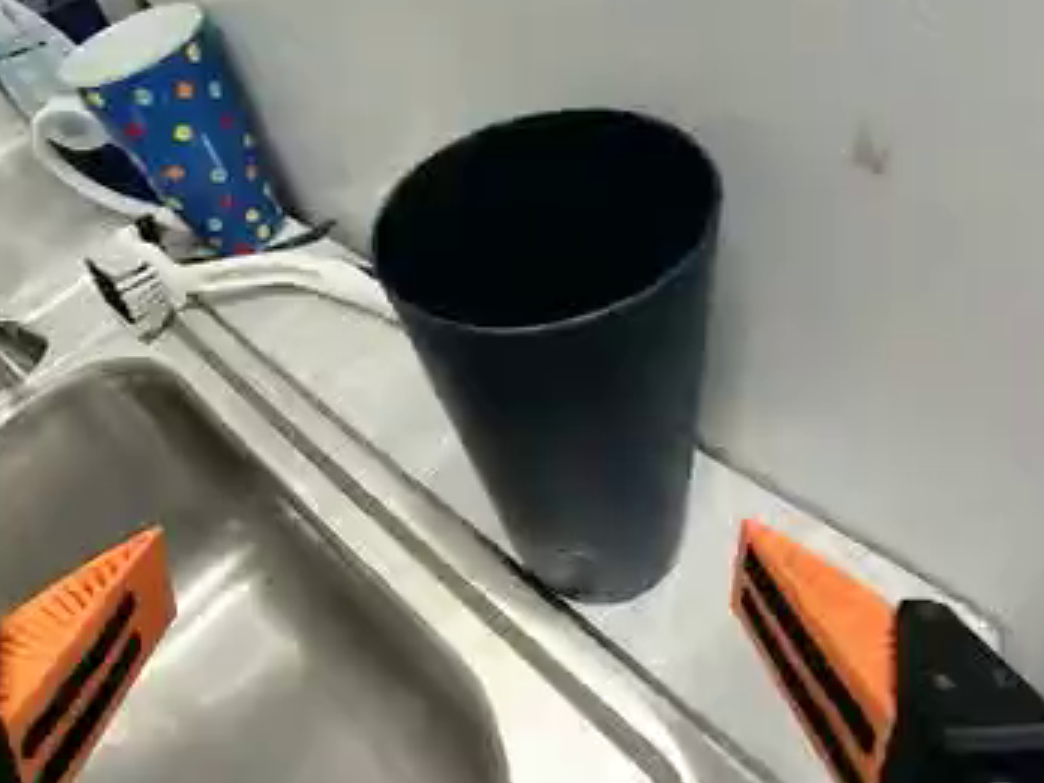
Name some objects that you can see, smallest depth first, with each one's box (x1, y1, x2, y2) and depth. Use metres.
- black container: [372, 111, 720, 600]; 0.239 m
- blue polka dot mug: [36, 3, 285, 255]; 0.396 m
- white dish brush: [87, 228, 396, 336]; 0.444 m

